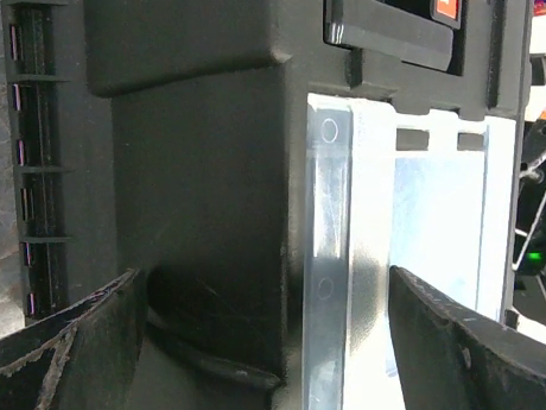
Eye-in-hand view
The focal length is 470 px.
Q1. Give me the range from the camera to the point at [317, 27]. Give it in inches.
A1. Around 4.7in.

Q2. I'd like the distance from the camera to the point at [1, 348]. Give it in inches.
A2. Around 3.3in.

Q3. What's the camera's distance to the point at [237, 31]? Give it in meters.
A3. Around 0.115m.

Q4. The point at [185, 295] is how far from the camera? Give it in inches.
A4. Around 5.5in.

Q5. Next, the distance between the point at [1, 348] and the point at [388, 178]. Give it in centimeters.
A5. Around 11.3cm.

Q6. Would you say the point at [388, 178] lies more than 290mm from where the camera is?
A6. No.

